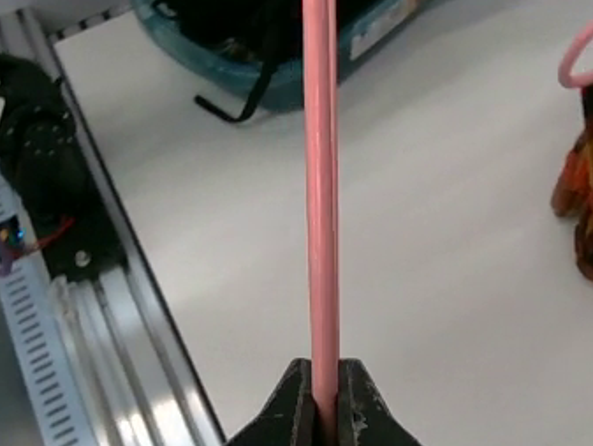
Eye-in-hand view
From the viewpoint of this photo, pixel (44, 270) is 25.5 inches away.
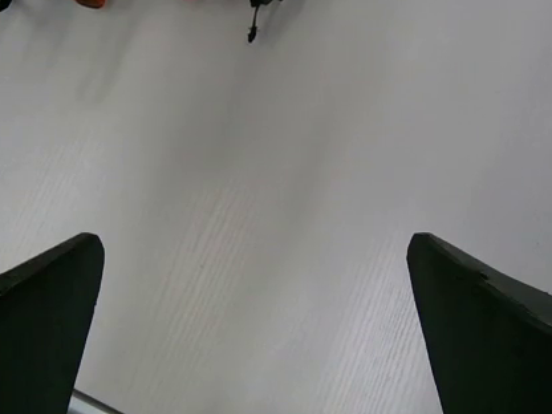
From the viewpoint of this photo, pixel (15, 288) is 3.9 inches away.
